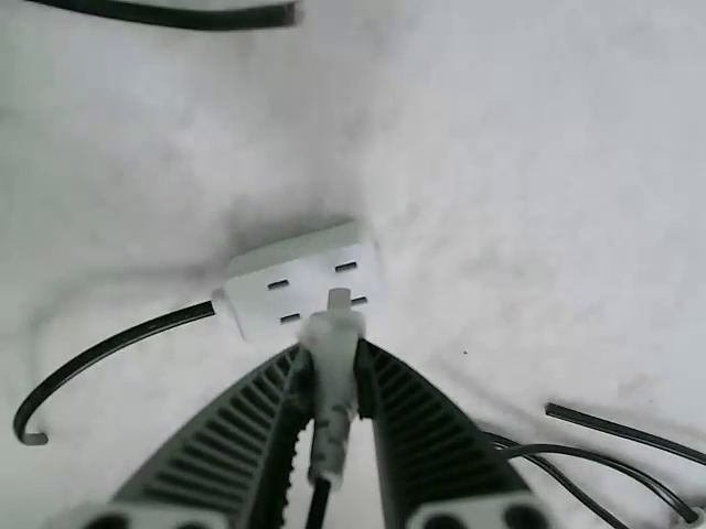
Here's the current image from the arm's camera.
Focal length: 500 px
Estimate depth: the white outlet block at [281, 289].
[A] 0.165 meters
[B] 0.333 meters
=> A
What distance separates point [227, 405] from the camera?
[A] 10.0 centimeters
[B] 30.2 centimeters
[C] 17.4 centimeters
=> A
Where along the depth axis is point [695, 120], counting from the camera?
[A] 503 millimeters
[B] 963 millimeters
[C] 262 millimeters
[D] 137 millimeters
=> D
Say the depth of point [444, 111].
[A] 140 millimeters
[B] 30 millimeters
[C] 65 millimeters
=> A
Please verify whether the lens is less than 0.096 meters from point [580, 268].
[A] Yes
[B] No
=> B
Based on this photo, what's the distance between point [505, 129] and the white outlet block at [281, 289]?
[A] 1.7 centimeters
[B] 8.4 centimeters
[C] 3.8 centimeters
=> B
